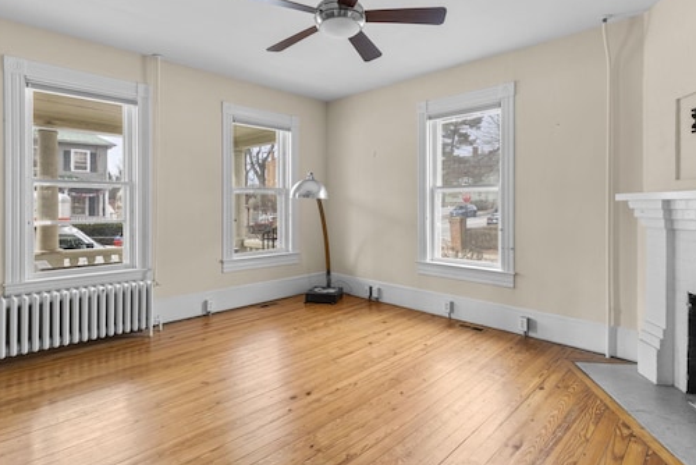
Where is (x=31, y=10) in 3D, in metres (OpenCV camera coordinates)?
(-2.41, -1.70, 2.90)

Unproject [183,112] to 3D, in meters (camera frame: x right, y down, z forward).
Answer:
(-1.78, -1.31, 4.12)

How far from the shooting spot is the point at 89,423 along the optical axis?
230 cm

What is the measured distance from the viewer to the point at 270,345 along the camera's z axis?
3489 millimetres

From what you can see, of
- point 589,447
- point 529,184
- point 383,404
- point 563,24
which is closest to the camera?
point 589,447

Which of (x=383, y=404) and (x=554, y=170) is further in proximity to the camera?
(x=554, y=170)

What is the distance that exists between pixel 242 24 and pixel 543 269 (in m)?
3.37

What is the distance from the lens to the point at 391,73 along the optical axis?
4.20m

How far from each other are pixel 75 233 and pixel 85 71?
149 centimetres

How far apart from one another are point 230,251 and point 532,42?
3.83m

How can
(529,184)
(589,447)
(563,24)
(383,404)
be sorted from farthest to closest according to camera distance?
1. (529,184)
2. (563,24)
3. (383,404)
4. (589,447)

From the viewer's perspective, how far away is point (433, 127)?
4.34 metres

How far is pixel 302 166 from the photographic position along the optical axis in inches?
206

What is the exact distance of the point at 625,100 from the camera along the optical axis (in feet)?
9.62

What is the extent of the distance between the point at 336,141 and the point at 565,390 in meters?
3.97

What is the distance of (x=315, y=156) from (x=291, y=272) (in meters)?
1.64

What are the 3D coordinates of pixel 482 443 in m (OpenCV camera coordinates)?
(0.71, 1.10, 2.07)

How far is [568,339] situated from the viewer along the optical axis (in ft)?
11.0

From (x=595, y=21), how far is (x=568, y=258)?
1956 mm

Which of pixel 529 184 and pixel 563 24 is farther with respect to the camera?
pixel 529 184

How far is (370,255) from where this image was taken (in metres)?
5.04

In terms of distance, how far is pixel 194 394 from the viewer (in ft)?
8.64

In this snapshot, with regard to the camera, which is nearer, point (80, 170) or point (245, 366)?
point (245, 366)
